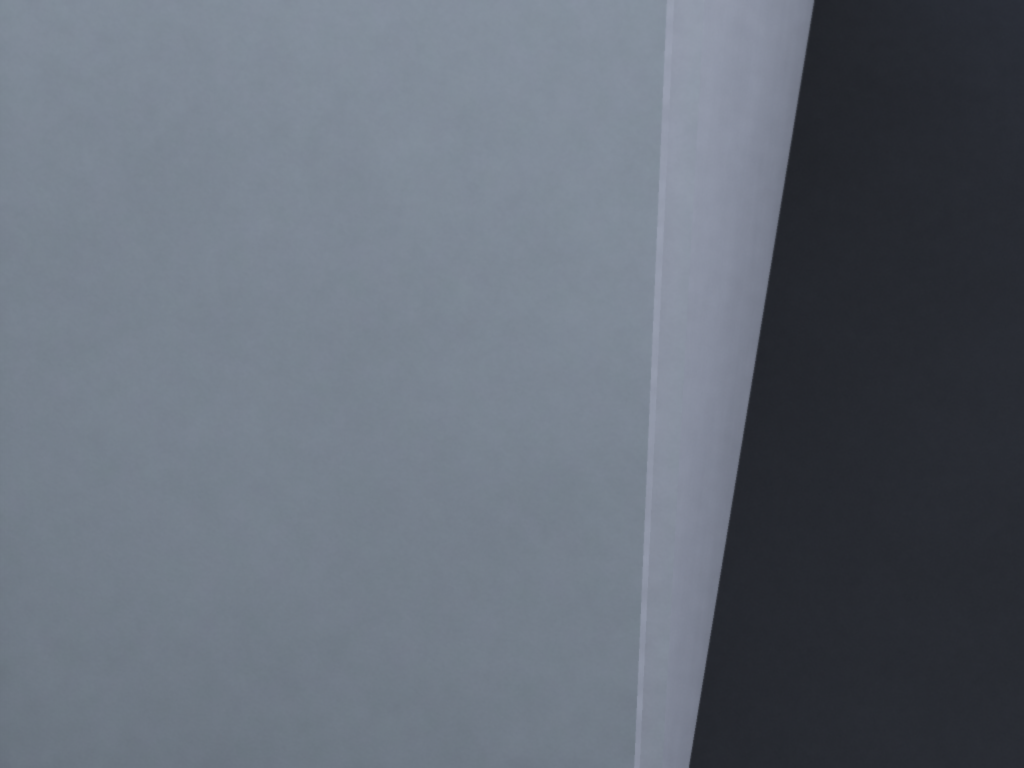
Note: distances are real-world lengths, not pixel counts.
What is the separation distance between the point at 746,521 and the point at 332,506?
0.19 metres

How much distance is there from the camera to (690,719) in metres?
0.39

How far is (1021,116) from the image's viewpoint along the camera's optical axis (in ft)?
1.96

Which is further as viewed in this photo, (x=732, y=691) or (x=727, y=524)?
(x=727, y=524)

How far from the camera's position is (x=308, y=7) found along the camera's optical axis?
245 mm

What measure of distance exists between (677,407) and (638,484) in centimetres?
1.2

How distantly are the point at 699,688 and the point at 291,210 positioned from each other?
18.2 centimetres

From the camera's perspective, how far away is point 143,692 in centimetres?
32.5

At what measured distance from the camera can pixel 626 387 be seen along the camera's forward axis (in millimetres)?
270

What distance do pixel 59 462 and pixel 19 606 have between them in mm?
32

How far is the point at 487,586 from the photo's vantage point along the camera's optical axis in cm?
29.7

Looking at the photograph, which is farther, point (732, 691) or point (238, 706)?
point (732, 691)

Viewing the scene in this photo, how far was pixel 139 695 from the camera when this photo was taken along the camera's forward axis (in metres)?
0.33

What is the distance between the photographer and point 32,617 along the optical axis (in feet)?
1.05

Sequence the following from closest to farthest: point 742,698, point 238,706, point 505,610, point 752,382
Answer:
point 505,610 → point 238,706 → point 742,698 → point 752,382

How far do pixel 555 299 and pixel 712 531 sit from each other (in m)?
0.14

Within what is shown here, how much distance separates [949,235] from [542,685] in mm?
278

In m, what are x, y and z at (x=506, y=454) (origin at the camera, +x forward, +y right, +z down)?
(0.281, -0.001, 0.009)

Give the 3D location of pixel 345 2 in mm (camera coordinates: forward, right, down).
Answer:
(244, -19, -44)

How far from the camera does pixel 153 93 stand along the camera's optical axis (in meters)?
0.26

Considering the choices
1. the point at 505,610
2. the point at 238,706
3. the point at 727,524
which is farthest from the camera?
the point at 727,524

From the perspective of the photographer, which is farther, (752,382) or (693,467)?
(752,382)

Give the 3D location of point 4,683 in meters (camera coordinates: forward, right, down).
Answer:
(0.329, -0.079, 0.047)
